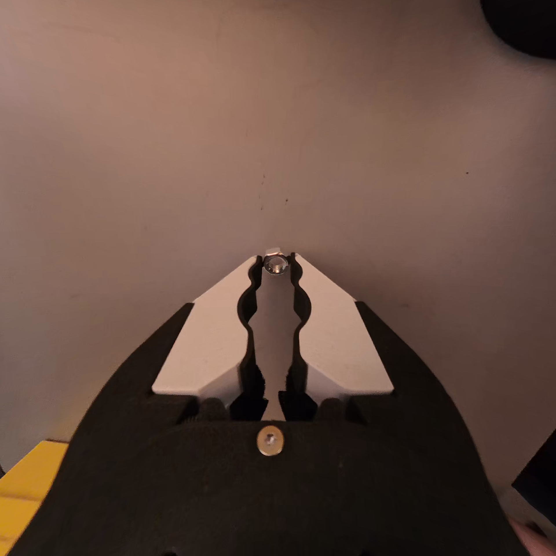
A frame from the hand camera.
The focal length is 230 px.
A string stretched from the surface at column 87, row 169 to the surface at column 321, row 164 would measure 15 centimeters.
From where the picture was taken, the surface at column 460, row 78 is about 13 centimeters away.
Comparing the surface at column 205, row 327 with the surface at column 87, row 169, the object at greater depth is the surface at column 87, row 169.
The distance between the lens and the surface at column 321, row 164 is 15 centimeters.
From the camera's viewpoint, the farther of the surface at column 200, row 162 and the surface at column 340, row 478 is the surface at column 200, row 162.
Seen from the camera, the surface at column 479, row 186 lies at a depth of 15 centimeters.
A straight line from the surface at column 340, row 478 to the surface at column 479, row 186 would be 19 centimeters long.
